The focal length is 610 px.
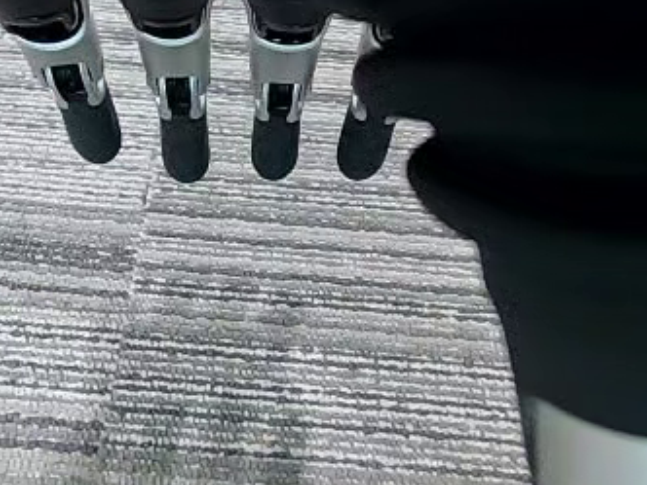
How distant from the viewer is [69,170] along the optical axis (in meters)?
0.328

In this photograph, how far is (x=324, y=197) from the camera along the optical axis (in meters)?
0.352

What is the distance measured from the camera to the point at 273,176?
20.1 centimetres

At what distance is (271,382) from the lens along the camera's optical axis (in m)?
0.282

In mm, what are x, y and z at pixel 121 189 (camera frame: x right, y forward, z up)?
(-112, 328, 30)

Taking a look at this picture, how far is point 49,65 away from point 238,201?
0.212m

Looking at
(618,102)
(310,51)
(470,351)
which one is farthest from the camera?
(470,351)

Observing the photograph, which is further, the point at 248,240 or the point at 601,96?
the point at 248,240

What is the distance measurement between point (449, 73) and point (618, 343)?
3.0cm

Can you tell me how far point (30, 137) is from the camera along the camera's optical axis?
33.6cm

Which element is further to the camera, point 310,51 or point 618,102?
point 310,51

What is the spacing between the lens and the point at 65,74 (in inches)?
5.35

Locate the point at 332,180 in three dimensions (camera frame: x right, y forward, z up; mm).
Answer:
(4, 359, 35)

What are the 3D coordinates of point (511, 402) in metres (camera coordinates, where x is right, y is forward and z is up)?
(0.087, 0.302, -0.076)

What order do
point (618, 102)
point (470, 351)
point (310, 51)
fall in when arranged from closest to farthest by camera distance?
1. point (618, 102)
2. point (310, 51)
3. point (470, 351)

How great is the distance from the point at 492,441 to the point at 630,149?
25.8 cm

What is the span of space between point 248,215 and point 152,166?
0.207 ft

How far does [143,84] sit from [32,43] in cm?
26.3

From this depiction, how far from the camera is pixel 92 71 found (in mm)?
138

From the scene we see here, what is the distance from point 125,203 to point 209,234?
0.162 feet

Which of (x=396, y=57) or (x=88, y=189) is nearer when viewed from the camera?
(x=396, y=57)

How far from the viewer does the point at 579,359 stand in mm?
65

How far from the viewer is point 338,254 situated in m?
0.333
